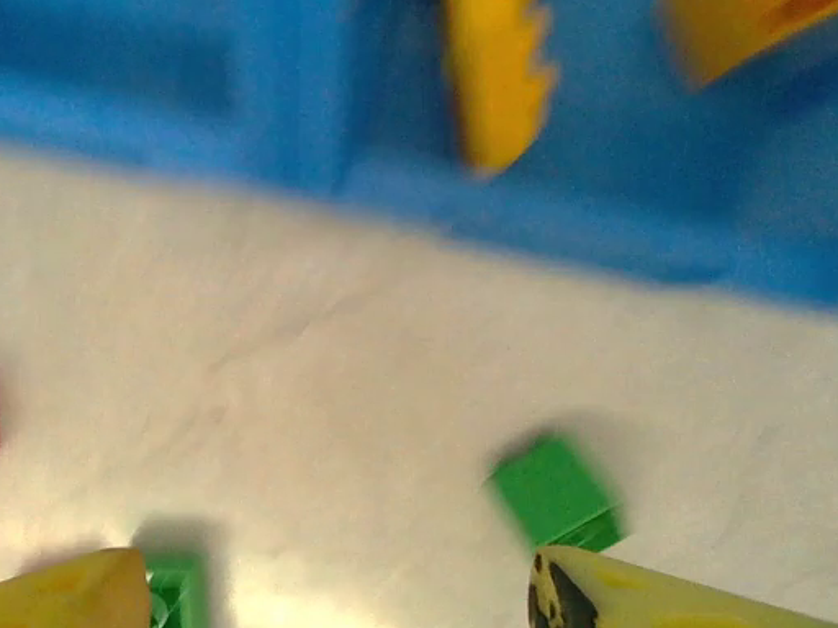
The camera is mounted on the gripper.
To swap the yellow flame-printed lego @ 740,0 and the green brick @ 544,484, which way should someone at the camera slide the green brick @ 544,484, right or left?

right

In an image editor, if I drag the green brick @ 544,484 horizontally until it overlaps the gripper, which direction, left or right, do I drag?

left

Quick one, camera's view: which side of the yellow flame-printed lego @ 740,0 is closer to the gripper, right or left?

left

If you pan a magnifier downward starting at the photo's top edge, which of the yellow flame-printed lego @ 740,0 or the green brick @ 544,484 does it pass over first?

the yellow flame-printed lego

If this photo were printed on thin paper and viewed from the front, which side would the blue bin @ 287,71 be on, right or left?

left

